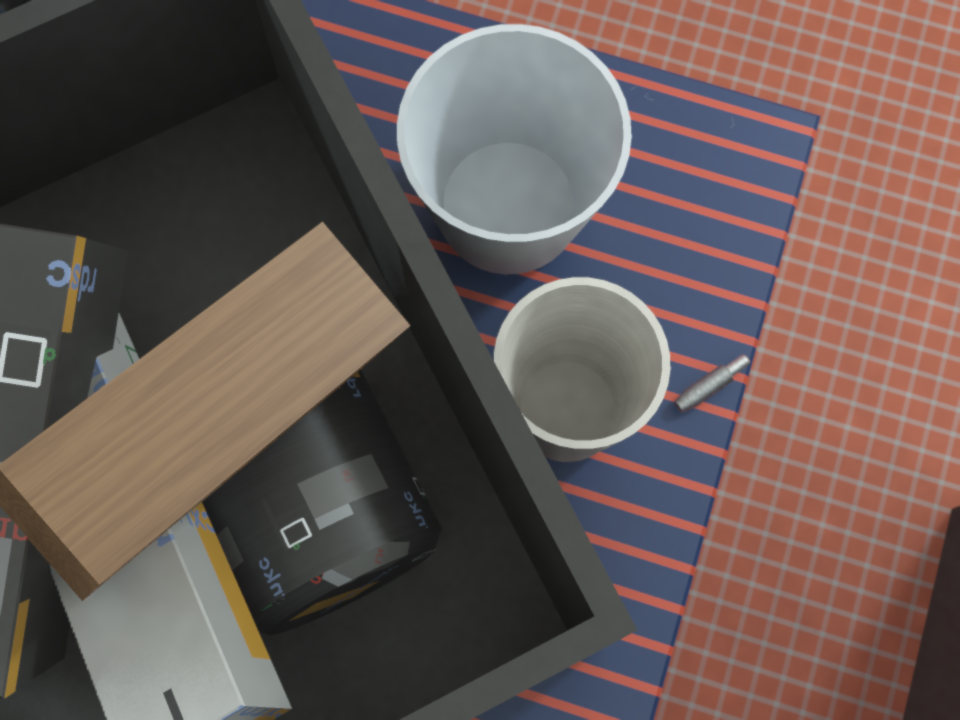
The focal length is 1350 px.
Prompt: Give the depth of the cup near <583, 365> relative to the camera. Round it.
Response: 58 centimetres.

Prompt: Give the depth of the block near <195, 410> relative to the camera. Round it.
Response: 42 centimetres.

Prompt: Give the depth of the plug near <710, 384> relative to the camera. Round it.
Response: 57 centimetres.

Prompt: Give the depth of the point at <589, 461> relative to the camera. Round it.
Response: 58 centimetres.

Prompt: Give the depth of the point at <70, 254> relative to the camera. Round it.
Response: 44 centimetres.

